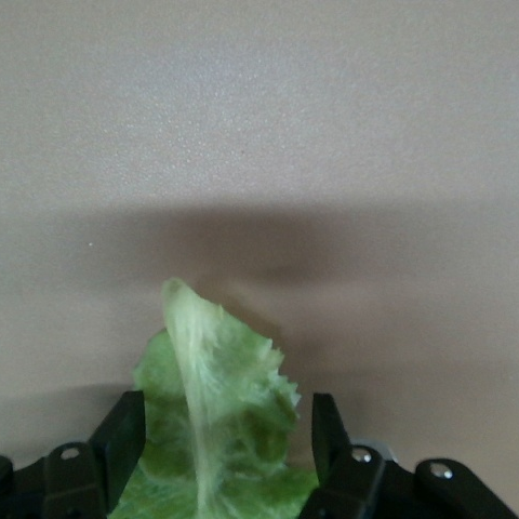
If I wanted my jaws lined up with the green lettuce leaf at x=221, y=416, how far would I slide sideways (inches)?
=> 0.1 left
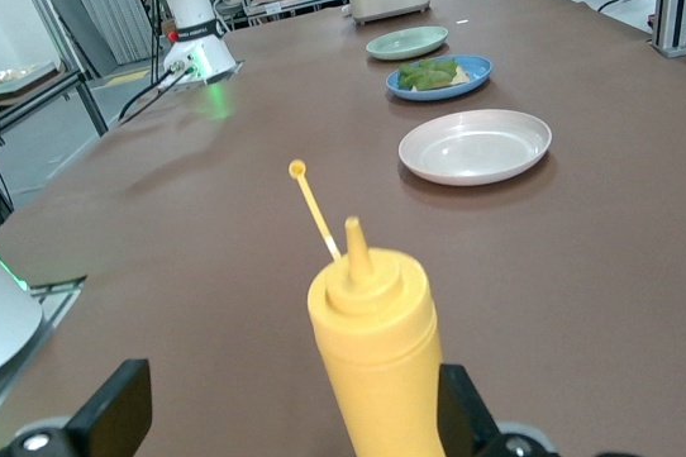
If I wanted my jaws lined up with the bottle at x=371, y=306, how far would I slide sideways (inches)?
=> 1.2 right
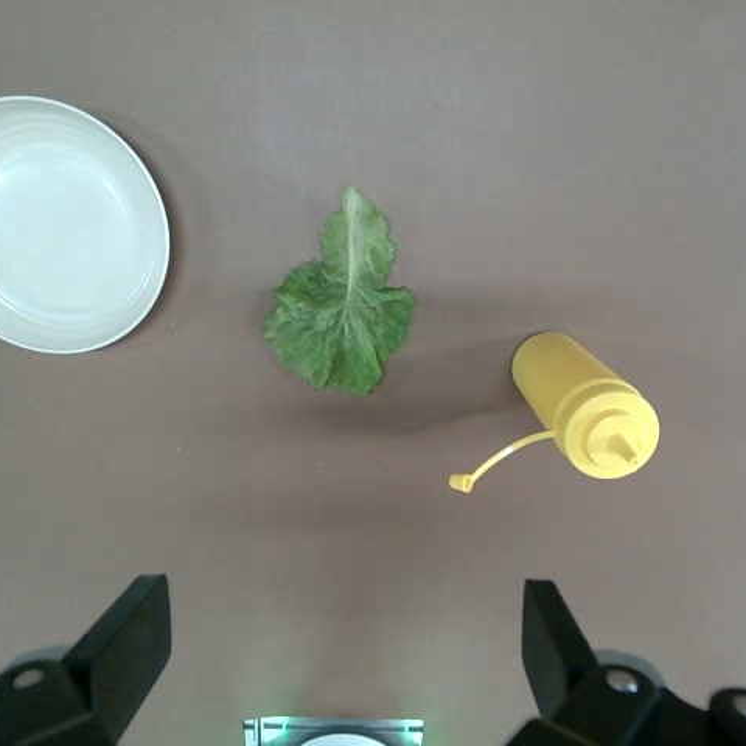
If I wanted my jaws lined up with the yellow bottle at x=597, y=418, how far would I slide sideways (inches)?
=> 5.5 right
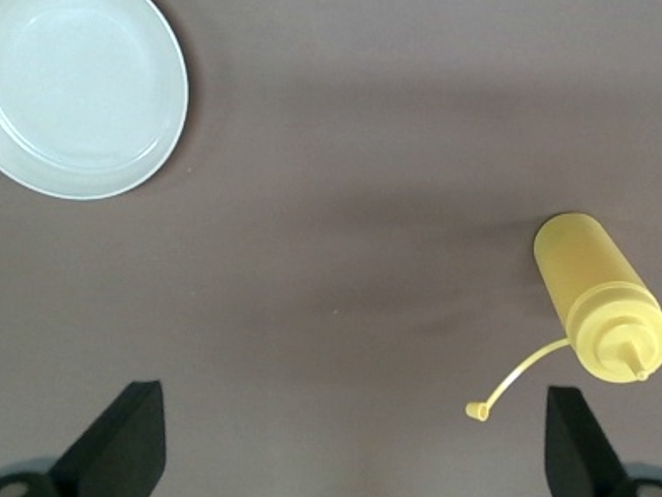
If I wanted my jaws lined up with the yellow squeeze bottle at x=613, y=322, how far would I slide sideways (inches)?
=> 5.7 right
